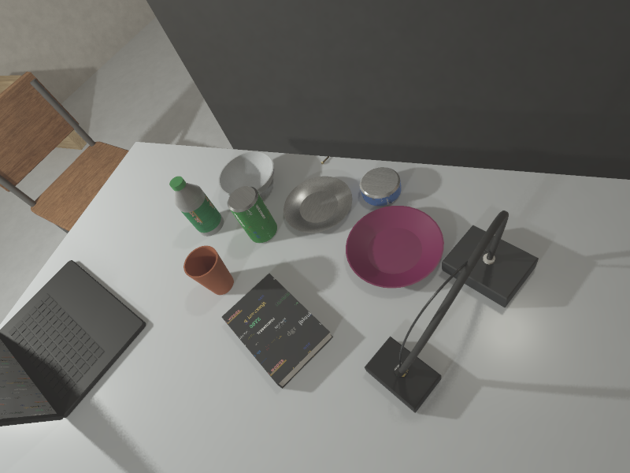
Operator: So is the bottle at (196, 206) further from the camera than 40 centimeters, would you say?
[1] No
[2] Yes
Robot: [2]
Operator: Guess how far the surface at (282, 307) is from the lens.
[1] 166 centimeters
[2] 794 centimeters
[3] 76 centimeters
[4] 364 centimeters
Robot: [3]
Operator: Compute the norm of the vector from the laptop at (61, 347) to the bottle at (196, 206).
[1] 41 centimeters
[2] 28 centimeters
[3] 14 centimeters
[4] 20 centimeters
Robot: [1]
